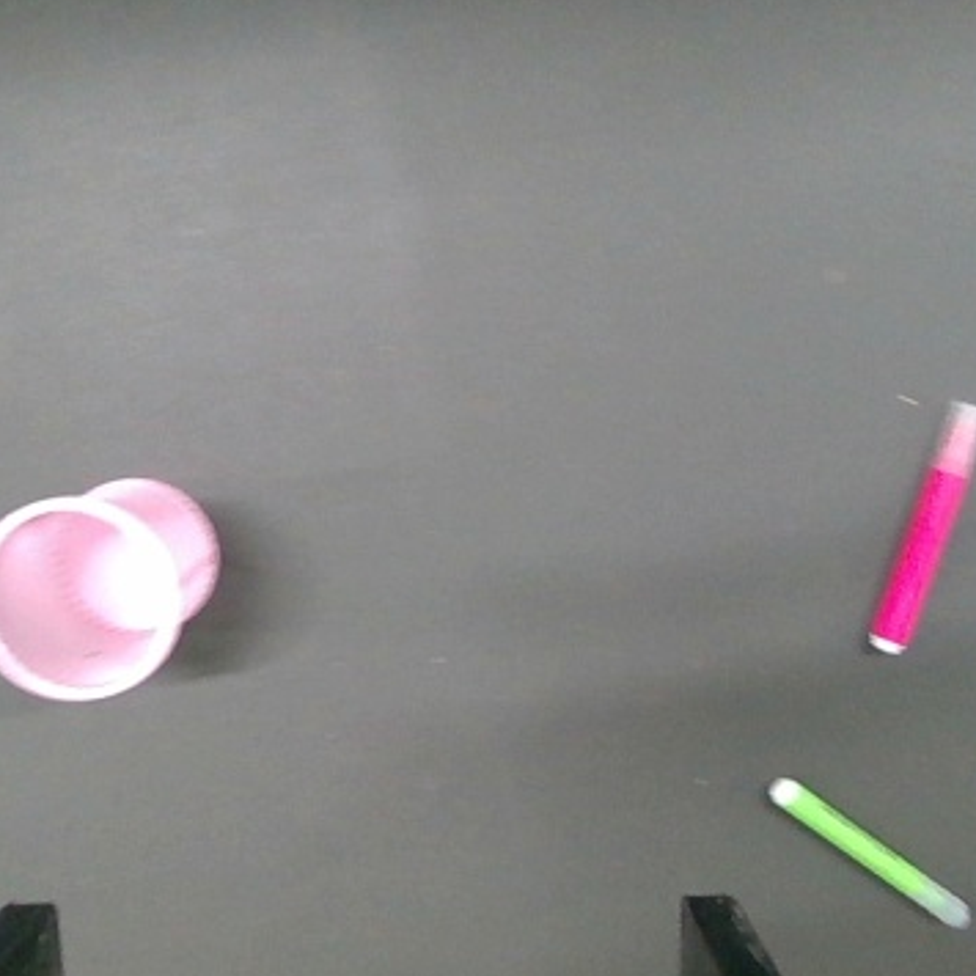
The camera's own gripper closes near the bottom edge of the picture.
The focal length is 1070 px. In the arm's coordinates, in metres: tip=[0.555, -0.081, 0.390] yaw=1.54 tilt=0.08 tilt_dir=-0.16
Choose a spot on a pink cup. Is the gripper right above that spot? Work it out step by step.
Pink cup: at (83, 584)
Going straight down, the gripper lands at: (431, 560)
Offset right in the image: about -0.180 m
Offset up in the image: about -0.009 m
Image right, in the arm's axes = (cos(yaw), sin(yaw)) = (cos(1.54), sin(1.54)) = (0.031, 1.000)
Image up, in the arm's axes = (-sin(yaw), cos(yaw)) = (-1.000, 0.031)
Move = offset right * image right + offset up * image up = -0.180 * (0.031, 1.000) + (-0.009) * (-1.000, 0.031) = (0.003, -0.180) m
New position = tip + move = (0.555, -0.081) + (0.003, -0.180) = (0.558, -0.261) m
Distance to move = sqrt(0.003^2 + (-0.180)^2) = 0.180 m
Lined up (within 0.02 m)? 0.180 >= 0.02, so no
